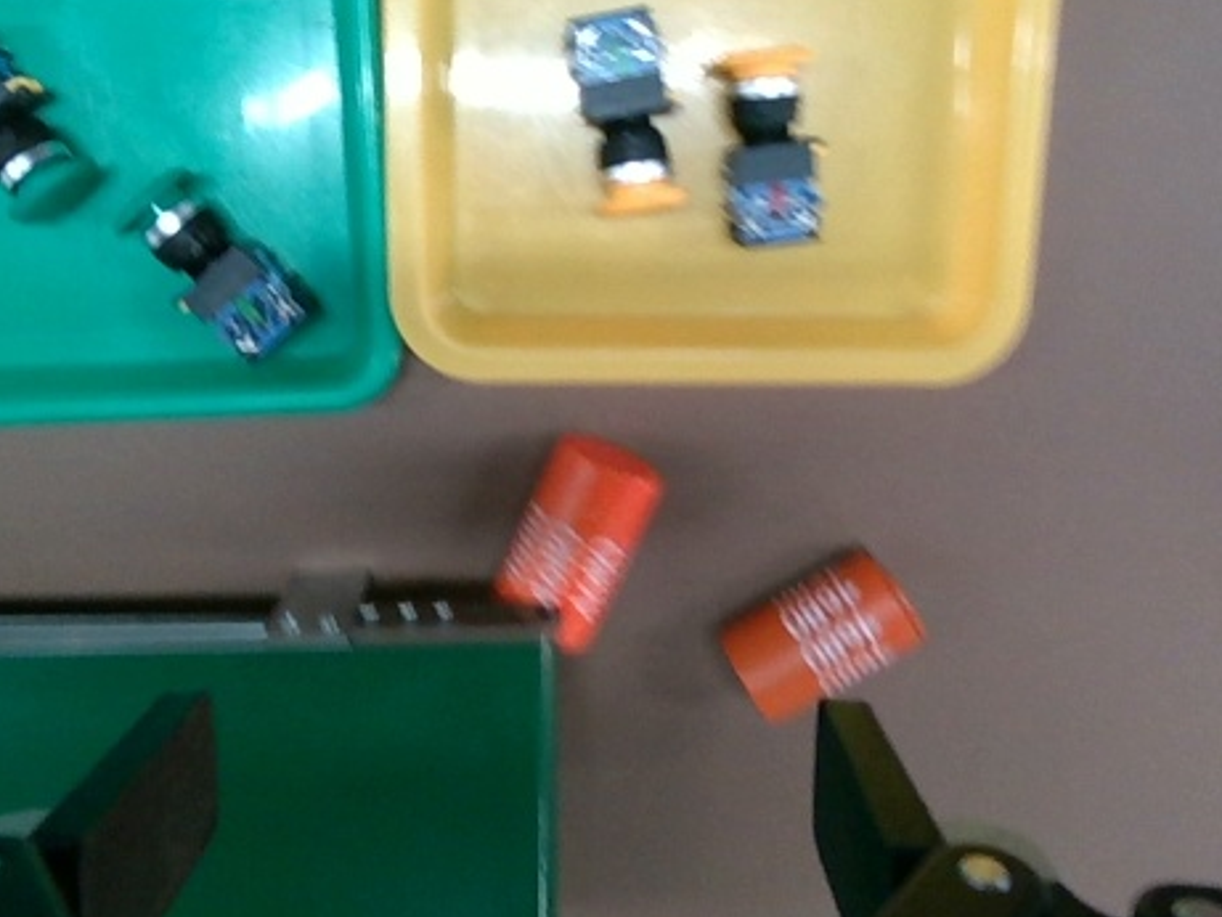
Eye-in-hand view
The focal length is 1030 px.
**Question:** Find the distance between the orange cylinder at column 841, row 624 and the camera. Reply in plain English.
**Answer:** In camera coordinates, the orange cylinder at column 841, row 624 has a depth of 0.447 m.

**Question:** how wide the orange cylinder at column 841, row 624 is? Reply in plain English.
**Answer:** The span of the orange cylinder at column 841, row 624 from edge to edge is 0.049 m.

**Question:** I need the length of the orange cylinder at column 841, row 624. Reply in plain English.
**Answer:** Measured end to end, the orange cylinder at column 841, row 624 is approximately 0.079 m.

